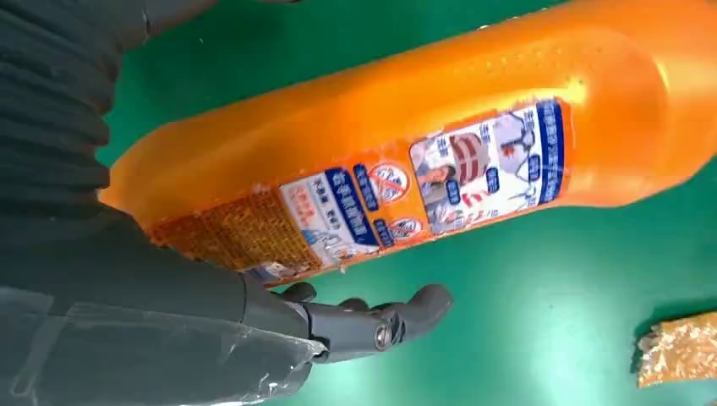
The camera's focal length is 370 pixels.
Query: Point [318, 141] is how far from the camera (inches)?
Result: 4.8 inches
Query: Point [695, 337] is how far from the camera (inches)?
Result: 10.7 inches
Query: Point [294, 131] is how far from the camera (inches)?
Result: 4.8 inches
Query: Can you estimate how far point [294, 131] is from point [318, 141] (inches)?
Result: 0.3 inches
